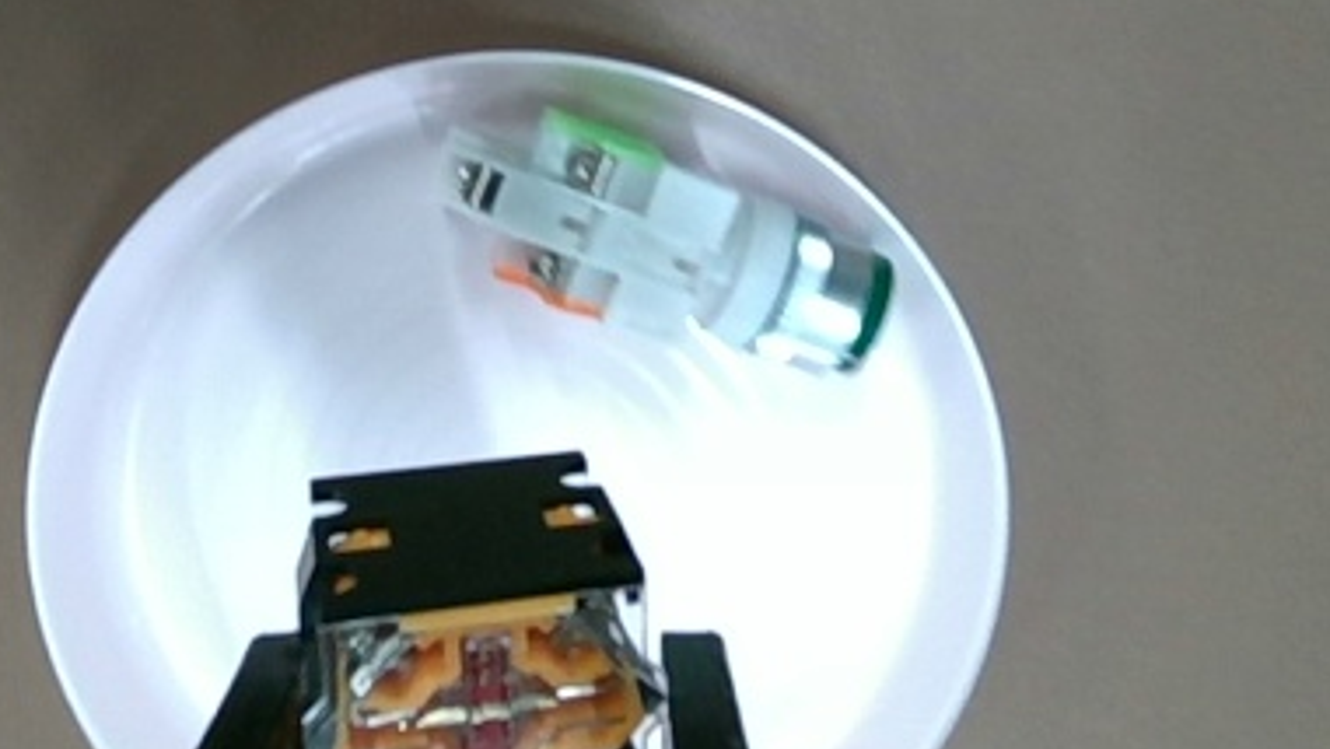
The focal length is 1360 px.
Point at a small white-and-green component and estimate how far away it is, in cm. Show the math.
Position in the image: (624, 239)
Edges: (445, 166), (879, 324)
Apparent size = √((879 - 445)² + (324 - 166)²) = 462 px
True size ≈ 7.9 cm
Distance from the camera = focal length × true size / apparent size = 1360 × 7.9 / 462 = 23.3 cm
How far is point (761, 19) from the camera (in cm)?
25.5
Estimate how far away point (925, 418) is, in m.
0.262
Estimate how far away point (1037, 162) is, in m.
0.263
